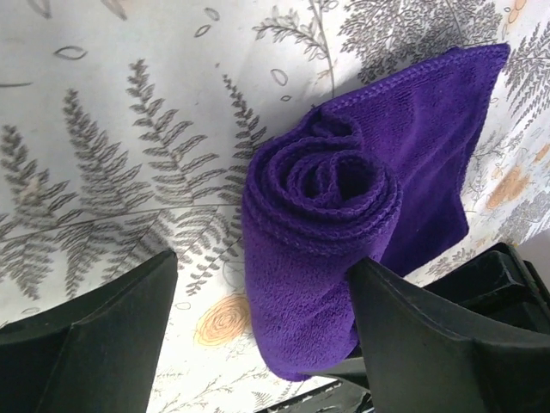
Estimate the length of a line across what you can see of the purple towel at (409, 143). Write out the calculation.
Actual size ≈ 17.3 cm
Edges: (251, 305), (506, 46)
Apparent size = √((506 − 251)² + (305 − 46)²) = 363 px
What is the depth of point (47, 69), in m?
0.091
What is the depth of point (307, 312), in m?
0.158
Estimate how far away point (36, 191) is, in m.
0.106
